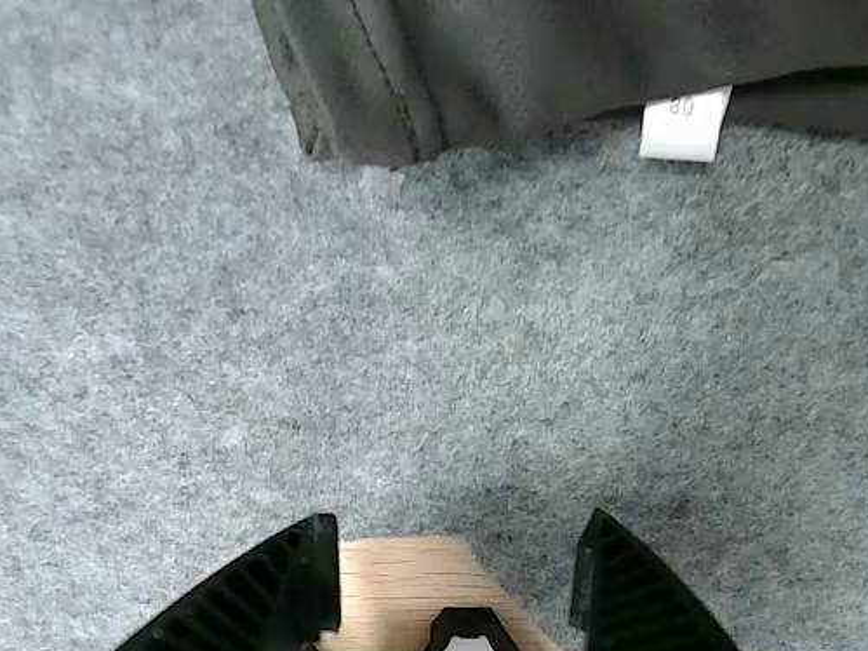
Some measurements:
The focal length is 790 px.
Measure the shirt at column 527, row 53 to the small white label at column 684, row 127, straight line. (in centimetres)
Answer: About 3.4 cm.
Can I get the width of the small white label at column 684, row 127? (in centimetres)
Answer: About 1.6 cm.
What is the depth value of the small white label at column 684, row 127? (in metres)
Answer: About 0.154 m.
